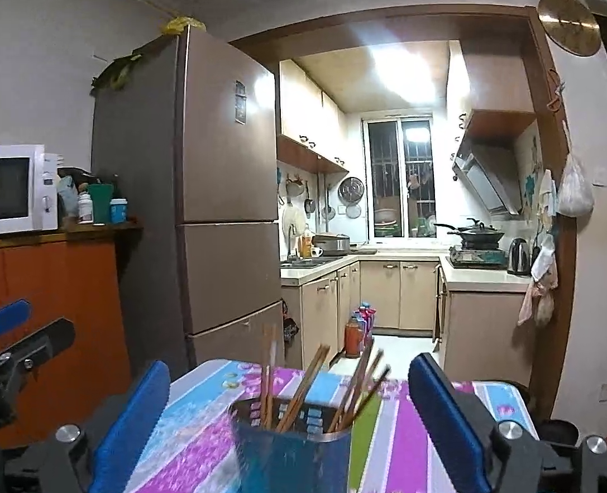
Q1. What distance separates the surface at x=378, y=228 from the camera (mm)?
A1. 3706 mm

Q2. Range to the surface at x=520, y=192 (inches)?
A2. 75.8 in

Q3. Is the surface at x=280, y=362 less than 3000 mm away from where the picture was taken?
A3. yes

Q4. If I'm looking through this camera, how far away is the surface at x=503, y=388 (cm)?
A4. 60.4 cm

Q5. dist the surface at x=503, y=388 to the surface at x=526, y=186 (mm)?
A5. 1674 mm

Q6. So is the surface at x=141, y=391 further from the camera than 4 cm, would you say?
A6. yes

